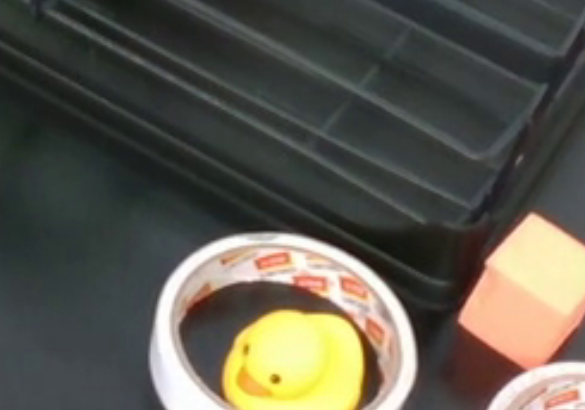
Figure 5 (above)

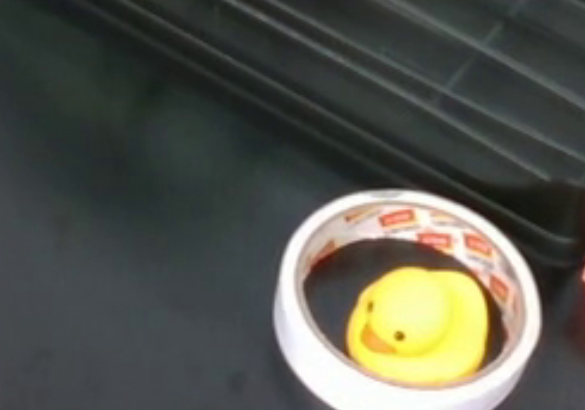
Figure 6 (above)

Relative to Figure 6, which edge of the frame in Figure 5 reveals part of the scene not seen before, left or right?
right
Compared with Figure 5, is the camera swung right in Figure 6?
no
